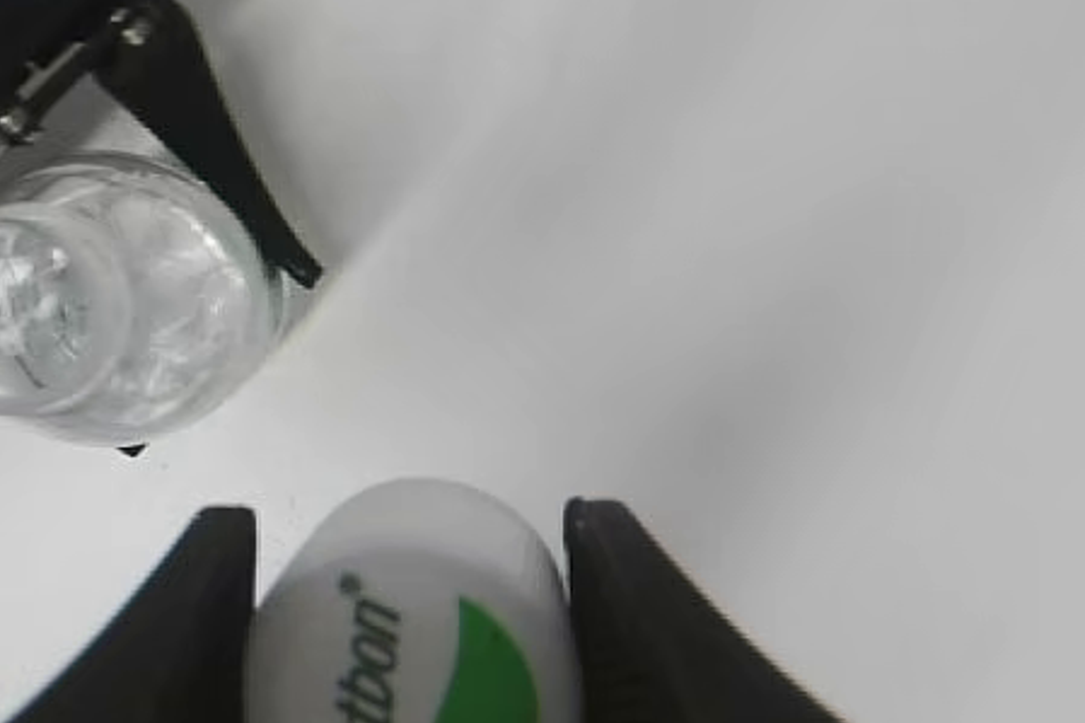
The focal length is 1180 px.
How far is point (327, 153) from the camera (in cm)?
33.4
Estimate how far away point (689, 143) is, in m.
0.335
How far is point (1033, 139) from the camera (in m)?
0.337
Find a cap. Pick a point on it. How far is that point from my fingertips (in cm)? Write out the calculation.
Where the fingertips would meet: pixel (414, 598), depth ≈ 12.1 cm
Cap: pixel (414, 671), depth ≈ 9.9 cm
Ahead = object depth − fingertip depth = 9.9 − 12.1 = -2.2 cm
Right of the fingertips ≈ 0.0 cm
Down from the fingertips ≈ 0.1 cm
Distance = √(ahead² + right² + down²) = √((-2.2)² + 0.0² + 0.1²) = 2.2 cm
